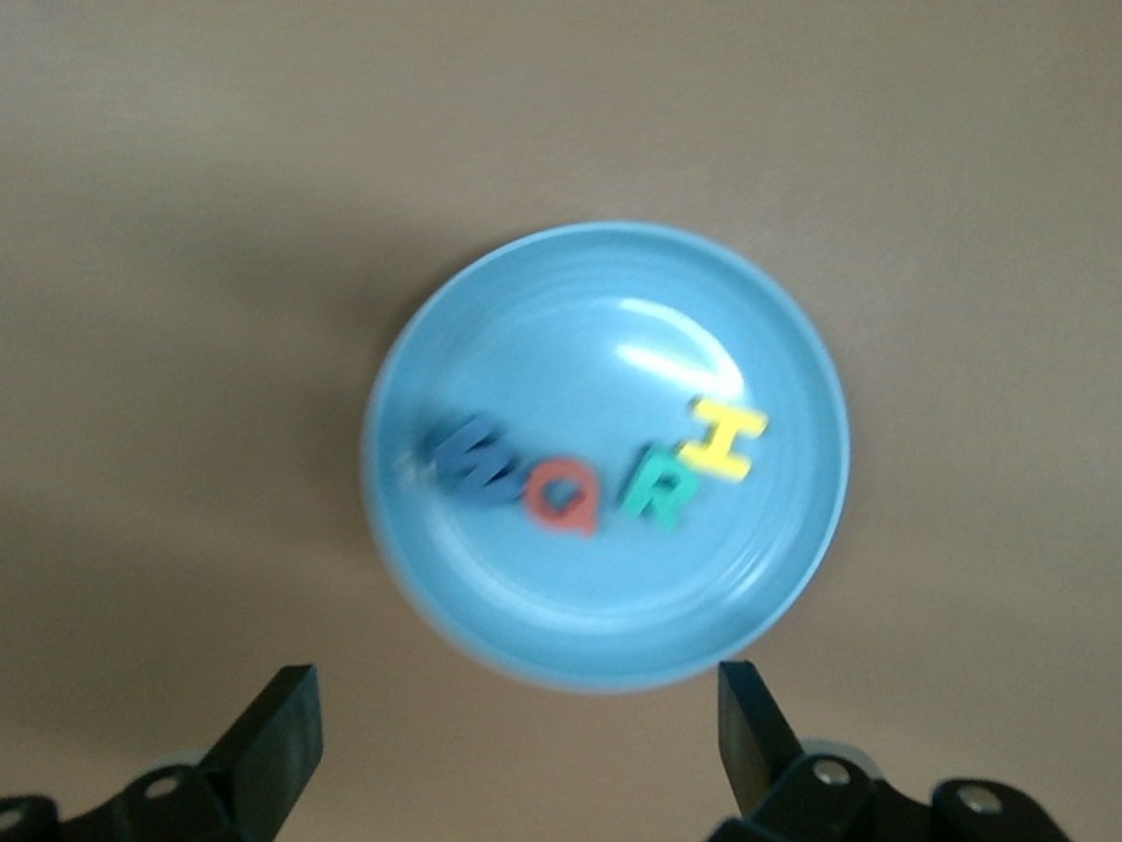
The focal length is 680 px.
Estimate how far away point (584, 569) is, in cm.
30.8
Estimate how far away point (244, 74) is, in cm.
27.2
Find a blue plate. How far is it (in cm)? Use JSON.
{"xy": [582, 337], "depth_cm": 29.0}
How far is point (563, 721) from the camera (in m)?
0.328
